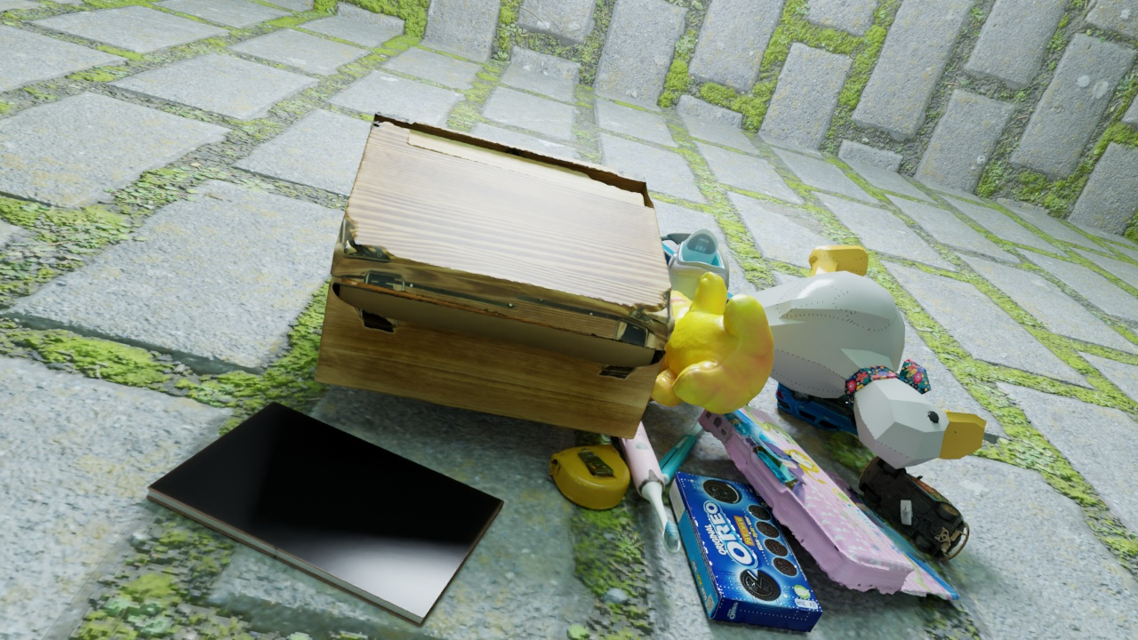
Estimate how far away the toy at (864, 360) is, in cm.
82.8
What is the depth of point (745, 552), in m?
0.640
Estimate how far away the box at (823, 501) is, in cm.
73.0
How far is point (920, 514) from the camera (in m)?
0.745
